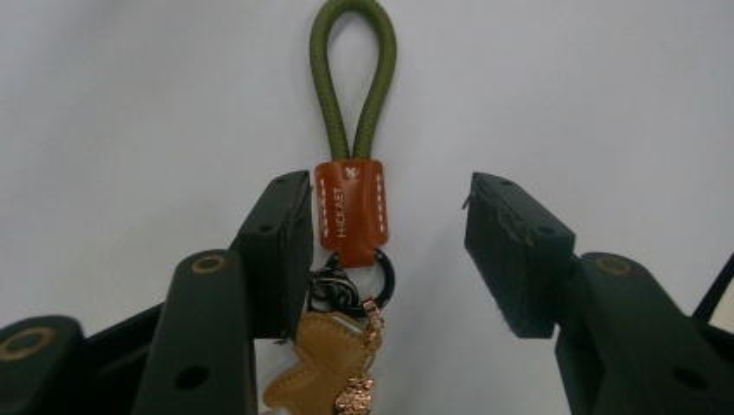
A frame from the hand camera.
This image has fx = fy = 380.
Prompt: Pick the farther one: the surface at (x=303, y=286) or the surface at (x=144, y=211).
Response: The surface at (x=144, y=211).

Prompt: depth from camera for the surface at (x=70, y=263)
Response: 13.6 cm.

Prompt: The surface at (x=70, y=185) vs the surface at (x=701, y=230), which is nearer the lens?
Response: The surface at (x=70, y=185).

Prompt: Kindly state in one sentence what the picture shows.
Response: The picture shows a keychain with a cord loop and leather parts lying on a pale surface between the open jaws of a dark gripper.

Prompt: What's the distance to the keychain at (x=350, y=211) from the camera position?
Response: 13.8 cm.

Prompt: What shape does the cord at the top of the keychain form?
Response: An elongated, teardrop-like loop

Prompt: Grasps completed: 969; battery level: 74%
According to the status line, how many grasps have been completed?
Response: 969 grasps

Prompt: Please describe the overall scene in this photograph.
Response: A keychain with a green cord loop, a brown leather section and a dark metal ring lies on a plain, pale surface. A tan leather charm and copper-coloured ornaments are attached near the ring. The two dark jaws of a gripper extend into view from either side.

